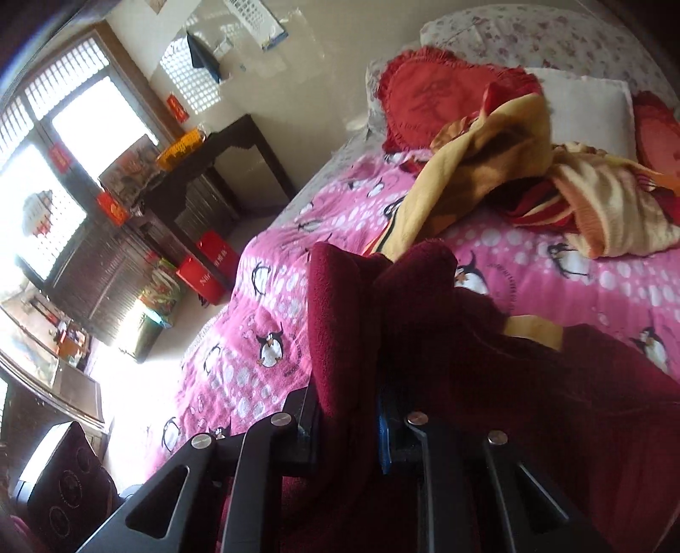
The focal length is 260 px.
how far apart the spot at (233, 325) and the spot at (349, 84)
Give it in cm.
approximately 118.3 centimeters
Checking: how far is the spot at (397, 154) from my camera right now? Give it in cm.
approximately 51.6 centimeters
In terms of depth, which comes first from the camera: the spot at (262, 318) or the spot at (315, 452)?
the spot at (315, 452)
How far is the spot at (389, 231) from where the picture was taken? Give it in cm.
approximately 24.8 centimeters
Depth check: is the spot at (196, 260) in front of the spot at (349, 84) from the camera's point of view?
no
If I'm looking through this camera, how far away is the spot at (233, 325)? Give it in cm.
approximately 36.4 centimeters
